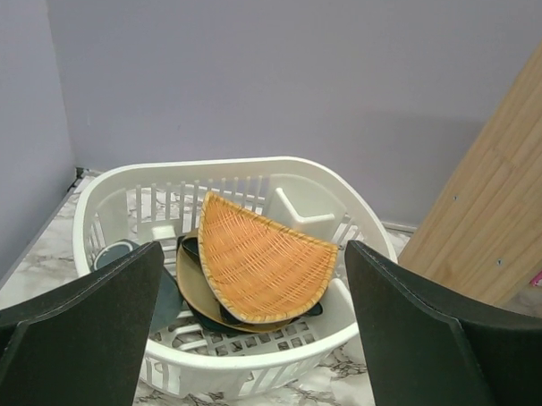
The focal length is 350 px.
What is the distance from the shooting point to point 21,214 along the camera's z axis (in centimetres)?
56.5

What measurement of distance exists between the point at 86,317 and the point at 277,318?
358 mm

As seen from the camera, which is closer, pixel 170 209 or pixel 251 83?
pixel 170 209

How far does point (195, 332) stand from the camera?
490 mm

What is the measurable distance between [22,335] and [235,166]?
0.508 metres

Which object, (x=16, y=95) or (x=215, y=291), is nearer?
(x=215, y=291)

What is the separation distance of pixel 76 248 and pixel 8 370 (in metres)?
0.346

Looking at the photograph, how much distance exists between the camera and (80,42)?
23.00 inches

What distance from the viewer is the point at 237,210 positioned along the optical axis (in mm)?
565

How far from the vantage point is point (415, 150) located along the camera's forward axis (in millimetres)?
704

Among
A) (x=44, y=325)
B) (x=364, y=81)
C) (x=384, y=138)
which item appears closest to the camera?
(x=44, y=325)

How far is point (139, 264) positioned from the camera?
4.81 inches

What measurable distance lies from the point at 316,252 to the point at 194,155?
13.09 inches

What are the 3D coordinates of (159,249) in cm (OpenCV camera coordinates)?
(-4.8, 2.0, 14.9)

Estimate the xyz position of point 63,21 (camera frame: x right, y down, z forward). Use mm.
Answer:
(-338, -295, 564)

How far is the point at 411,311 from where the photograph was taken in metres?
0.084

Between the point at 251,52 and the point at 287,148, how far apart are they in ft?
0.646

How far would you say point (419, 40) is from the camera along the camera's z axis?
575 mm

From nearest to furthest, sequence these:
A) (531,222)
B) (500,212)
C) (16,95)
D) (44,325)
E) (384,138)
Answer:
1. (44,325)
2. (531,222)
3. (500,212)
4. (16,95)
5. (384,138)

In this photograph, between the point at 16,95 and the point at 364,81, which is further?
the point at 364,81

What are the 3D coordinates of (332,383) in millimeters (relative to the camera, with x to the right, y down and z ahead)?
(86, 252, 486)

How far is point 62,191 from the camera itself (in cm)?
69.0

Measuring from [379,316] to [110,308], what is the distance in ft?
0.264
